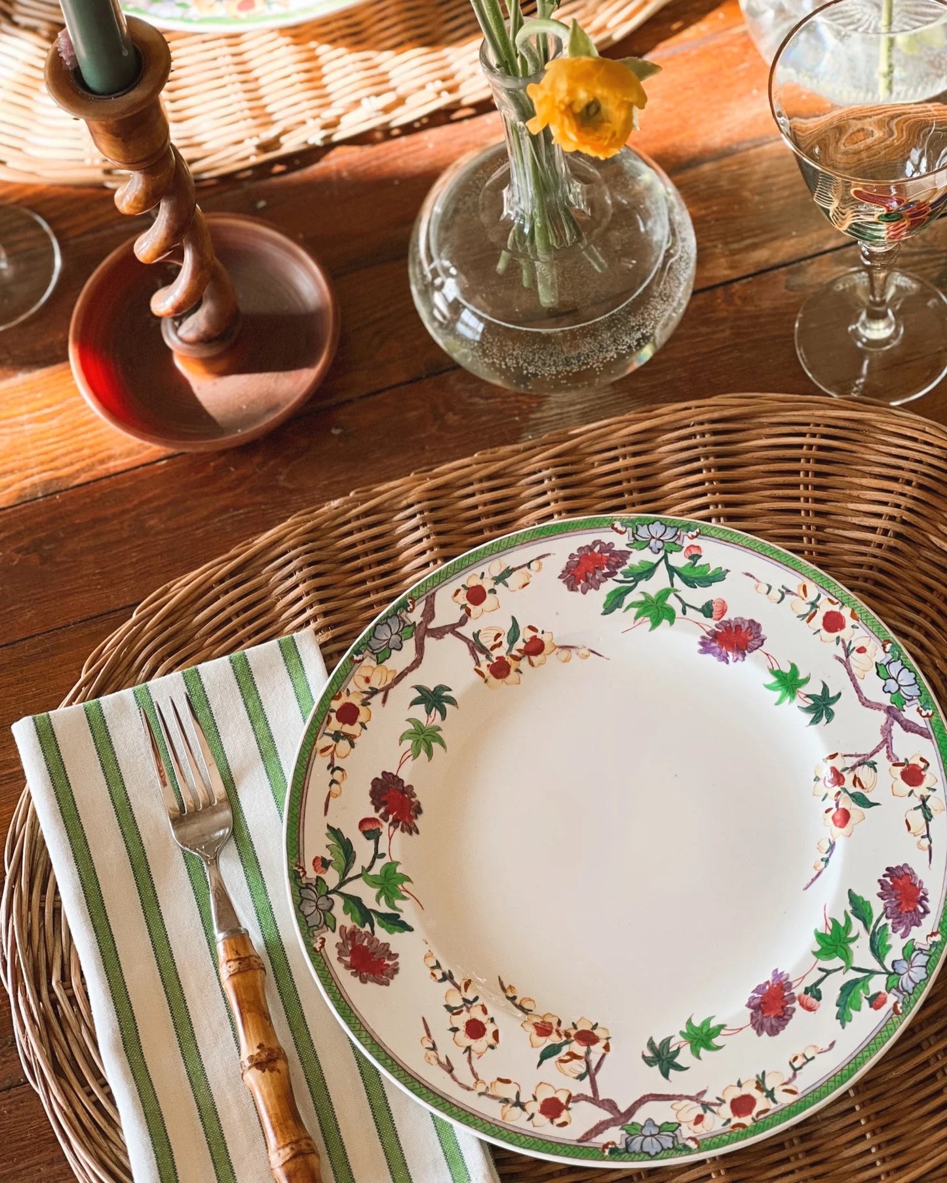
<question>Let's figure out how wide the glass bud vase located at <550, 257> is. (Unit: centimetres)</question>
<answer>Around 11.8 centimetres across.</answer>
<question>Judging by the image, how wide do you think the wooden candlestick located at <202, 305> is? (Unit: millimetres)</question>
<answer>Around 108 millimetres across.</answer>
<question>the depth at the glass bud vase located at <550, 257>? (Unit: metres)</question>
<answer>That's 0.826 metres.</answer>
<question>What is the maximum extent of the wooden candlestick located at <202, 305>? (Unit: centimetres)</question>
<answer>About 19.4 centimetres.</answer>
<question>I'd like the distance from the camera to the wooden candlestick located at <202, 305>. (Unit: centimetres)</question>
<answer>Looks like 86.2 centimetres.</answer>
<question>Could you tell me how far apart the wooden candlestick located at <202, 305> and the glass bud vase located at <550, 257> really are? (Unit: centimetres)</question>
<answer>About 15.4 centimetres, straight-line.</answer>
